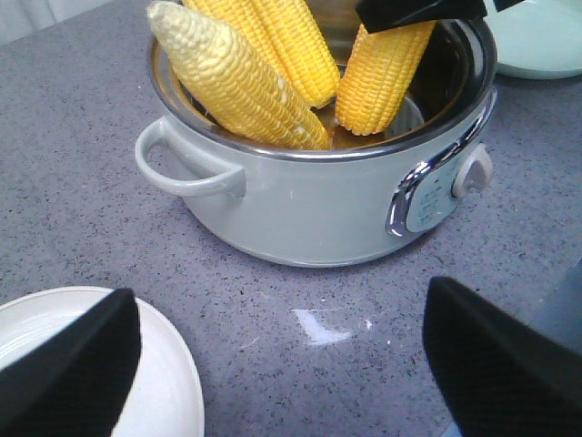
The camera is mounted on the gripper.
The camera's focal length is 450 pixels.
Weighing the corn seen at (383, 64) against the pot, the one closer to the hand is the pot.
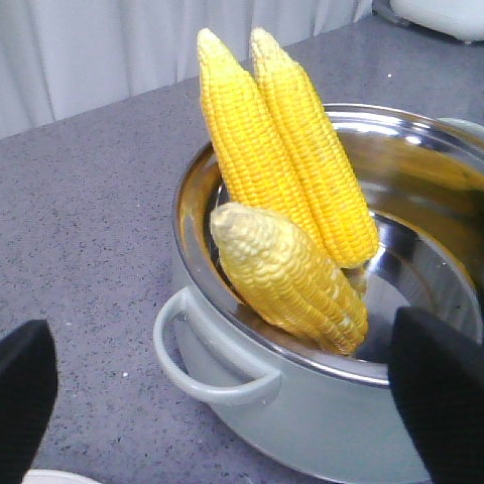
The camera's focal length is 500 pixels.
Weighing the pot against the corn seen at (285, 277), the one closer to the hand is the corn.
